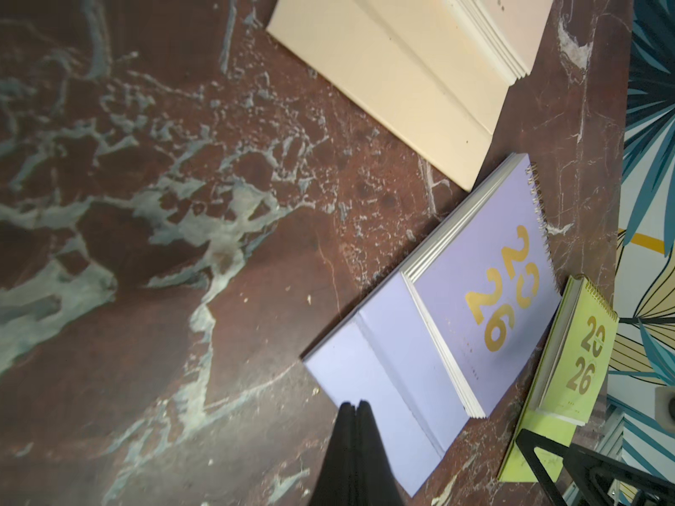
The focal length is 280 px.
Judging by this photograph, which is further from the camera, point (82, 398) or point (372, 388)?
point (372, 388)

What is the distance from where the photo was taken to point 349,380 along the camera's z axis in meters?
0.170

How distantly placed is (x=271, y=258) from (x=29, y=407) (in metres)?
0.098

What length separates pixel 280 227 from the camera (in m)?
0.140

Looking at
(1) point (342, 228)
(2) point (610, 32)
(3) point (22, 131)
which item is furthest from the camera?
(2) point (610, 32)

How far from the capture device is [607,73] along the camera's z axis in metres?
0.274

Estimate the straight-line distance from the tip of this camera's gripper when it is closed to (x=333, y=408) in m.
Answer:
0.086

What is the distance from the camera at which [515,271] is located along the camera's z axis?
0.220 m

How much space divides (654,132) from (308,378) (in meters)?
0.508

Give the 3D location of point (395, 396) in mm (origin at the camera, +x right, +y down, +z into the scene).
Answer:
(40, 90, 189)

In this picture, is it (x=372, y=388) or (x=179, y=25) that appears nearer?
(x=179, y=25)

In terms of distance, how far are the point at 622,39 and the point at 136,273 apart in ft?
1.534

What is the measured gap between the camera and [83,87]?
102 millimetres

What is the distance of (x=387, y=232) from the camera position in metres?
0.172

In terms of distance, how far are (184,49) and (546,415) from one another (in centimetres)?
41.7

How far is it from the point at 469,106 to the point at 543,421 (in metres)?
0.319

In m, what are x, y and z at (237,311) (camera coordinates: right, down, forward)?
(-0.047, 0.026, 0.136)

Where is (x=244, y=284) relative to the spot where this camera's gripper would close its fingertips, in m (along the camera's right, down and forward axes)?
(-0.049, -0.036, 0.041)

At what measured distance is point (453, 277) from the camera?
7.35 inches

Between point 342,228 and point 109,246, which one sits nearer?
point 109,246

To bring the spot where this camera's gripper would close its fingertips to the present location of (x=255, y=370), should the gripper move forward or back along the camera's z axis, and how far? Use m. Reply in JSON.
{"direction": "forward", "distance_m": 0.049}

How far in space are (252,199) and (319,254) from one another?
4.3 cm

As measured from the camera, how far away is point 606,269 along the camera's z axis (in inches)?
13.47

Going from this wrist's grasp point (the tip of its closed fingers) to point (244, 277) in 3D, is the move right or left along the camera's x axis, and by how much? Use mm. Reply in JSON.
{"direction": "left", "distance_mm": 49}

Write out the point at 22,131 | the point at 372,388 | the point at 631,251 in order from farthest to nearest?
the point at 631,251 → the point at 372,388 → the point at 22,131

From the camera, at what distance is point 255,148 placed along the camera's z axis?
0.426 feet

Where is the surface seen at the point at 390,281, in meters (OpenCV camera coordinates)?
(0.032, 0.016, 0.171)
